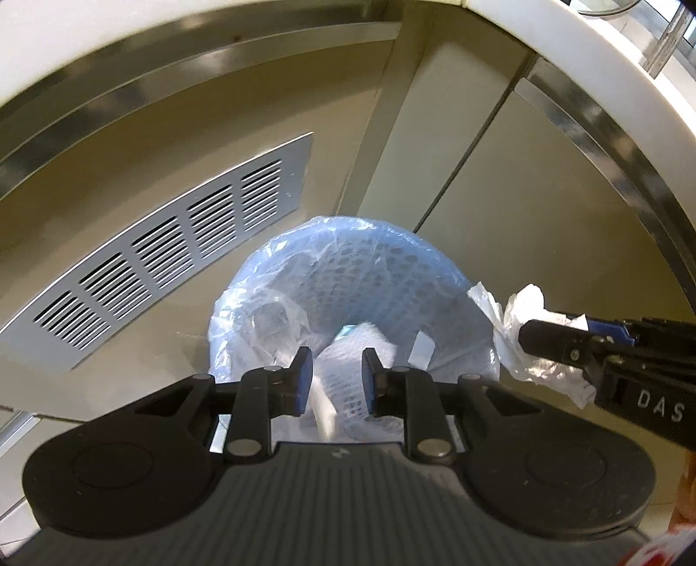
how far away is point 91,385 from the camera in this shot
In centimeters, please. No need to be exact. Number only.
20
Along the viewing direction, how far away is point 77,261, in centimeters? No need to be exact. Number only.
12
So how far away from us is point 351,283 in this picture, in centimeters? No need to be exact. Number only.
34
